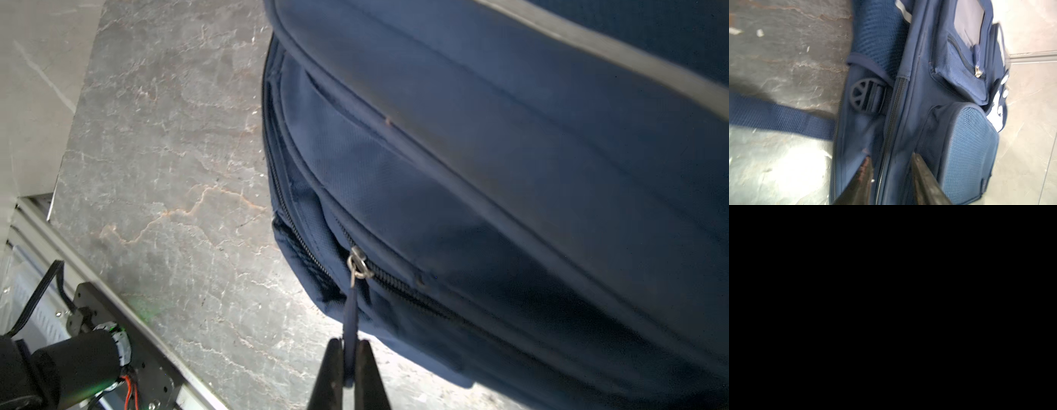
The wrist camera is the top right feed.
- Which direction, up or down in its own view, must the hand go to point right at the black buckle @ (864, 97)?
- Go up to aim at the black buckle @ (864, 97).
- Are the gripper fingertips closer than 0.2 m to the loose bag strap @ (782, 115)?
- yes
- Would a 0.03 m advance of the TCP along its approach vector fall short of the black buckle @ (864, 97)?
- yes
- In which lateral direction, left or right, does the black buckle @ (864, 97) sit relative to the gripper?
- Looks like left.
